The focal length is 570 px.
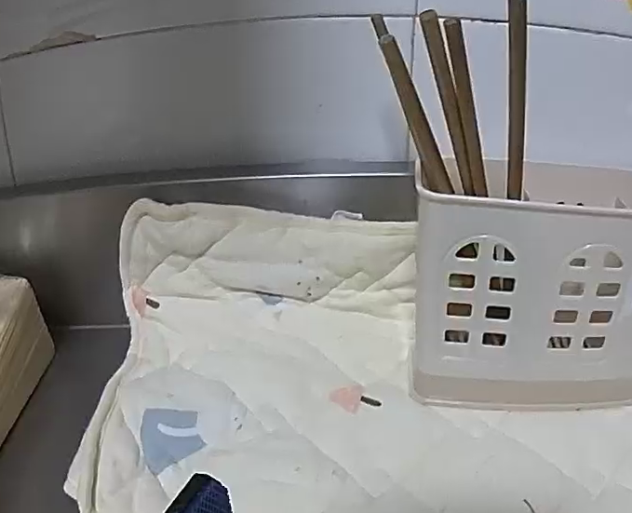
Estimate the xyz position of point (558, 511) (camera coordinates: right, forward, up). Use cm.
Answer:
(12.4, 26.3, -13.6)

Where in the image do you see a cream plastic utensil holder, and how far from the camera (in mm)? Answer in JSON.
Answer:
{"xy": [549, 304], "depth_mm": 299}

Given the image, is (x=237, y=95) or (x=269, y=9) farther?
(x=237, y=95)

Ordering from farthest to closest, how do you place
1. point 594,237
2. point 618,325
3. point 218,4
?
point 218,4
point 618,325
point 594,237

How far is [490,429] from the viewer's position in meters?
0.324

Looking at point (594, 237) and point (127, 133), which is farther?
point (127, 133)

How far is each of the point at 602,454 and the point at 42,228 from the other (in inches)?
17.19

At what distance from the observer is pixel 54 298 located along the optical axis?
454 millimetres

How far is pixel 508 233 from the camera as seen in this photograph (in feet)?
0.926

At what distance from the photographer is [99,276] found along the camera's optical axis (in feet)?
1.446

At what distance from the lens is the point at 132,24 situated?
0.379m

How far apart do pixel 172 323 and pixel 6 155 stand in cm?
21.1

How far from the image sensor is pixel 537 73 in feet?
1.230

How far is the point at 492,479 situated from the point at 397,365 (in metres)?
0.109

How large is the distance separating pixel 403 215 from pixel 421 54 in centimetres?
11.4

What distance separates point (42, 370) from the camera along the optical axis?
410mm

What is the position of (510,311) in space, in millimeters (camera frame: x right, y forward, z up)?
(108, 306, -30)

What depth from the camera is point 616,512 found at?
0.835ft
